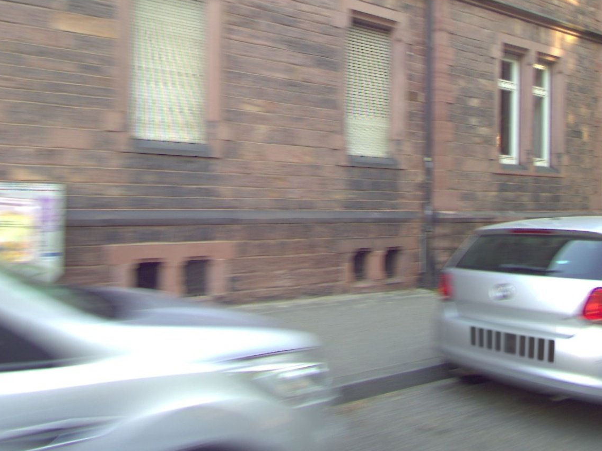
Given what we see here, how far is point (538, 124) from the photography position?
10.6 metres

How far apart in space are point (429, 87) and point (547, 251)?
507 cm

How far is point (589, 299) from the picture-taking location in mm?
3715

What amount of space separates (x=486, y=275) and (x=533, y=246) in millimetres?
394

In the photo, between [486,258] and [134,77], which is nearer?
[486,258]

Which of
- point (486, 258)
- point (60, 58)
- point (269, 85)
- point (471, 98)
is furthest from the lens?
point (471, 98)

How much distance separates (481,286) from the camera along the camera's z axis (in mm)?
4210

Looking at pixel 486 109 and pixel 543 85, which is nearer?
pixel 486 109

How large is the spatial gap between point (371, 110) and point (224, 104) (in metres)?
2.67

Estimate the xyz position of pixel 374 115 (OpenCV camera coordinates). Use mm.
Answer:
(1123, -1652, 8243)

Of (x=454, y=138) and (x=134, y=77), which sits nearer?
(x=134, y=77)

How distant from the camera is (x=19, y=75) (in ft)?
16.4

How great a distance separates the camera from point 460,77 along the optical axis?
28.6 feet

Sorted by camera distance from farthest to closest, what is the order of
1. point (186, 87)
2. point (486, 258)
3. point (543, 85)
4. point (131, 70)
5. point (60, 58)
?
point (543, 85) → point (186, 87) → point (131, 70) → point (60, 58) → point (486, 258)

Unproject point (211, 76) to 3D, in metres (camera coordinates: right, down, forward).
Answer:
(-1.12, -1.78, 6.31)

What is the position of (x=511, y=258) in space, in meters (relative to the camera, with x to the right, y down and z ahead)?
(1.55, 0.23, 4.11)

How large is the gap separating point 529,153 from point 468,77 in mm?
2104

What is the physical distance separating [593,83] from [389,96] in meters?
5.47

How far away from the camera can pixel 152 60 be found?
6058mm

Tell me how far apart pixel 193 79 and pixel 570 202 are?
8.17 meters

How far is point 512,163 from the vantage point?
990cm

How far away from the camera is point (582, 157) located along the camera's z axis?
36.4 feet

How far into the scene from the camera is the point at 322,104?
24.2 ft
